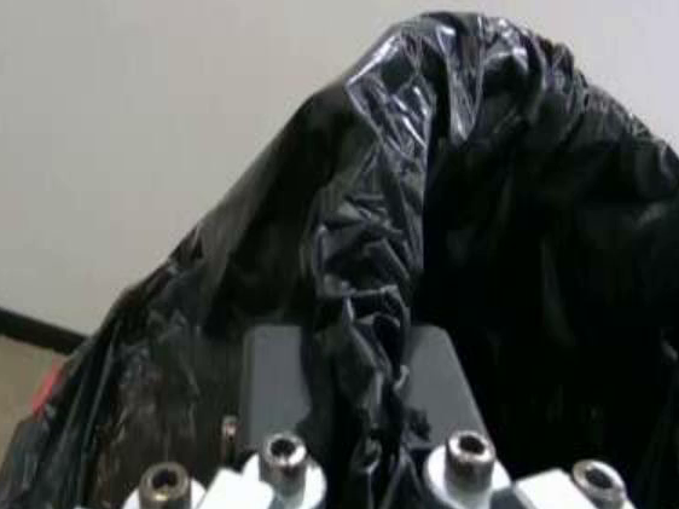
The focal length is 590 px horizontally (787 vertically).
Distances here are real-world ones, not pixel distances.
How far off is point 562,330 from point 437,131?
9.6cm

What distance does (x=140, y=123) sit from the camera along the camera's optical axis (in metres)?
1.328

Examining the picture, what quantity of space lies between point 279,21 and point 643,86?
1.045 metres

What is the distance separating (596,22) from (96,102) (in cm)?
128.6

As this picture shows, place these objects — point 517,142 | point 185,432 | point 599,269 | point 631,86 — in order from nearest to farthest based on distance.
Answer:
point 185,432 < point 517,142 < point 599,269 < point 631,86

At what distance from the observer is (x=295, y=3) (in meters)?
1.392

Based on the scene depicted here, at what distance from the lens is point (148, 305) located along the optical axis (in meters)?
0.150

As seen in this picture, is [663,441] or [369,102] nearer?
[369,102]

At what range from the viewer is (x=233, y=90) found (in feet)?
4.542

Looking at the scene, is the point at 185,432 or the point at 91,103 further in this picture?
the point at 91,103

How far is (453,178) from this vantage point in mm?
184

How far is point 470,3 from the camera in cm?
151.9

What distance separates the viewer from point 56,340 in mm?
1327

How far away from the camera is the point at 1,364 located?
1.195 m

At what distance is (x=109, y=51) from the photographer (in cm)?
128.0

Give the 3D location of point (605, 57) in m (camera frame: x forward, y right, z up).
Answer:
(1.685, 0.711, 0.395)

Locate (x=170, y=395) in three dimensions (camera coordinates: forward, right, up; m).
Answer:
(0.139, -0.041, -0.026)

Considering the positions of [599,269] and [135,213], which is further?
[135,213]

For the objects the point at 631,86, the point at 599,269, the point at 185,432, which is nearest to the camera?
the point at 185,432

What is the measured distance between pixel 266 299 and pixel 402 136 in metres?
0.044

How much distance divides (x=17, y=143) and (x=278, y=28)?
62.1cm

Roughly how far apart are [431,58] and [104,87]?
127.7cm

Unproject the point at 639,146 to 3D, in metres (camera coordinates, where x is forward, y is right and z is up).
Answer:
(0.209, 0.100, 0.027)
